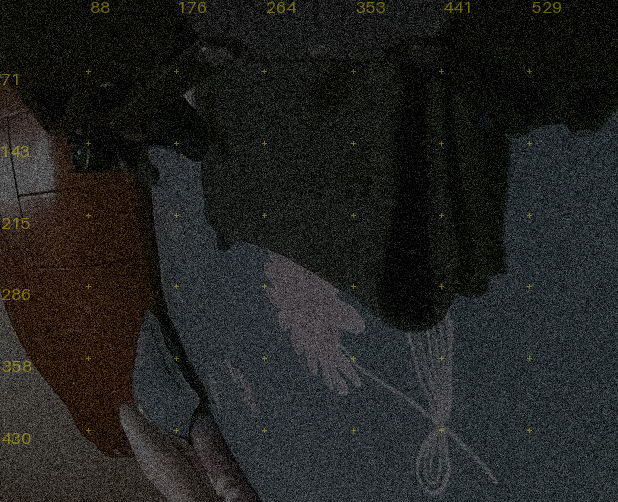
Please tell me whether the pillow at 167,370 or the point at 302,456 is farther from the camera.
I think the pillow at 167,370.

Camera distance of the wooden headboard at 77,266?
Maybe 0.983 m.

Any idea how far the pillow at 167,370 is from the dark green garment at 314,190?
About 0.958 m apart.

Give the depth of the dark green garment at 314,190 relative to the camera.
About 0.187 m from the camera.

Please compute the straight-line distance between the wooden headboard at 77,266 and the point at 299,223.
roughly 1.088 m

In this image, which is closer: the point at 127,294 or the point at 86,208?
The point at 86,208, I think.

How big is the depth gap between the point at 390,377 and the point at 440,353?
Roughly 0.038 m farther from the camera.

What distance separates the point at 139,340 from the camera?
Maybe 1.115 m.

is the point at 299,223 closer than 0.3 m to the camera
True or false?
true

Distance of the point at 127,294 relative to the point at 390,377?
Estimated: 1.113 m.

